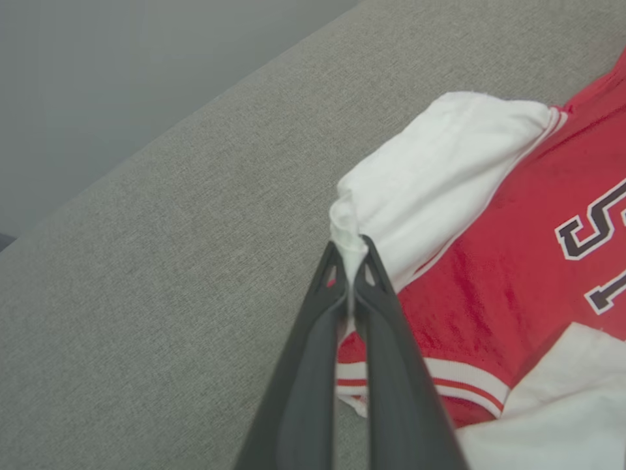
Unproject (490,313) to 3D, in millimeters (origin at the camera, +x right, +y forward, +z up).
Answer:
(100, 173, -44)

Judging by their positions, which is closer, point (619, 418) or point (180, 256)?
point (619, 418)

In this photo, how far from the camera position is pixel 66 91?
402 millimetres

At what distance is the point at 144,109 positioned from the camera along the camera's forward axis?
0.47 metres

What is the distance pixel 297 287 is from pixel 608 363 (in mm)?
170

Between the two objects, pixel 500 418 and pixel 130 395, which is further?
pixel 130 395

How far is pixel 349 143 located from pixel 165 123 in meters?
0.39

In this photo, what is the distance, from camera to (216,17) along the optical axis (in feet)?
1.37

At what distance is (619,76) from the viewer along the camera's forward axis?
19.8cm

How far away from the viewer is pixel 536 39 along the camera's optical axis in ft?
0.77

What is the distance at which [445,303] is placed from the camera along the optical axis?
18.0cm

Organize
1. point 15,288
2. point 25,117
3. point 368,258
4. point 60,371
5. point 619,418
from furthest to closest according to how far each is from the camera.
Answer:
1. point 25,117
2. point 15,288
3. point 60,371
4. point 619,418
5. point 368,258

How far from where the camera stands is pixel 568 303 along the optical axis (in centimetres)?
16.7

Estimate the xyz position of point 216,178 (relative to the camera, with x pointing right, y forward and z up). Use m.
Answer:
(-0.073, 0.248, 0.044)

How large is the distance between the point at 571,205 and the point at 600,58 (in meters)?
0.14

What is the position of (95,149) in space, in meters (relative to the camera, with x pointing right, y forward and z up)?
(-0.321, 0.486, 0.127)

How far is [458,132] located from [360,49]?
19.0 cm

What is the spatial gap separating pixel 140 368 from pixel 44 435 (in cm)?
7.6

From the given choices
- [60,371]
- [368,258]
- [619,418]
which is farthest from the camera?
[60,371]

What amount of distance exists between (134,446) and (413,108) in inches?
11.31

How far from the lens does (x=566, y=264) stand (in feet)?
0.57

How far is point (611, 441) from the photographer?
14.0 cm

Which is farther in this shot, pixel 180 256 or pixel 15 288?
pixel 15 288
